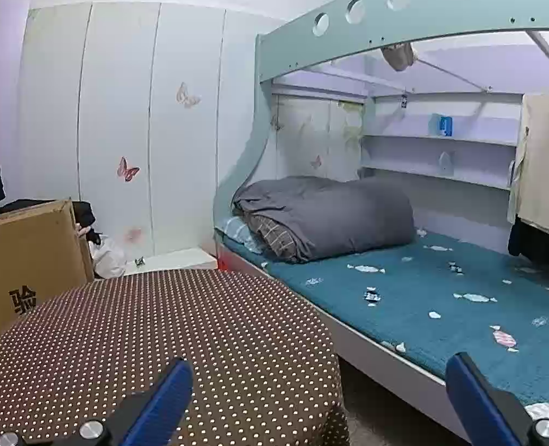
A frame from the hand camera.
Q: In this picture, how far from the camera is the spot at pixel (206,175) (meters)?
A: Roughly 1.92 m
Q: The spot at pixel (277,30) and the spot at pixel (407,121): which of them is farther from the lens?
A: The spot at pixel (407,121)
Q: Along the viewing direction, how far away is the spot at pixel (304,395) (meters)?
A: Roughly 0.32 m
Q: Please give distance of the spot at pixel (445,240) from the spot at pixel (206,175). In meters, please.
A: Roughly 1.48 m
Q: Quick check: how far is the spot at pixel (407,121) from the spot at pixel (304,395) (meters)?
A: Roughly 2.17 m
Q: Out of the spot at pixel (517,307) and the spot at pixel (445,240), which one is the farther away?
A: The spot at pixel (445,240)
